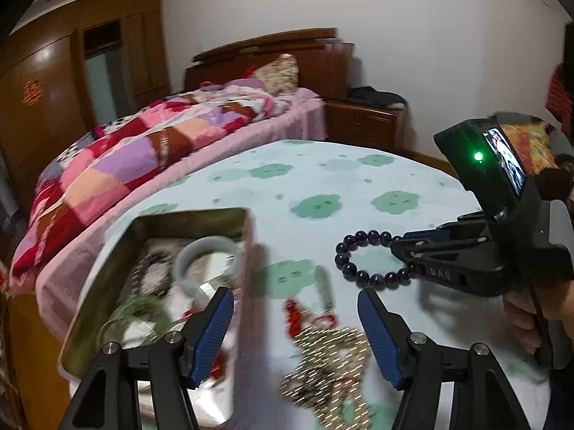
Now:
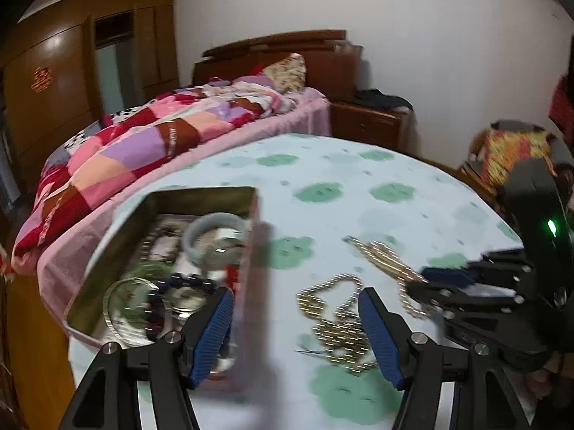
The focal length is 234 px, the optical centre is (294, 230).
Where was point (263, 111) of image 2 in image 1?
[255, 114]
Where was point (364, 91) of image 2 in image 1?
[358, 88]
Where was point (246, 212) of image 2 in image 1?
[238, 234]
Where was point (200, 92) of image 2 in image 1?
[191, 98]
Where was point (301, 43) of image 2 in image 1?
[292, 43]
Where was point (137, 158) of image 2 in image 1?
[129, 170]
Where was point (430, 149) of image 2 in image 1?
[427, 144]
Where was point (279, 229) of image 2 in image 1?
[275, 252]
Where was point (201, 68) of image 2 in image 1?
[192, 73]
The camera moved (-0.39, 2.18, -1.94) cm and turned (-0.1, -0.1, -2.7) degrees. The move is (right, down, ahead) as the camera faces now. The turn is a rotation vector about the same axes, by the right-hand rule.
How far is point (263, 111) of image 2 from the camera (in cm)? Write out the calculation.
In image 1: (255, 114)
Lens distortion: too large to triangulate
Depth by eye: about 117.4 cm
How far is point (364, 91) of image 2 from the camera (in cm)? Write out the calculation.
In image 1: (358, 88)
Lens distortion: too large to triangulate
Depth by eye: about 152.7 cm
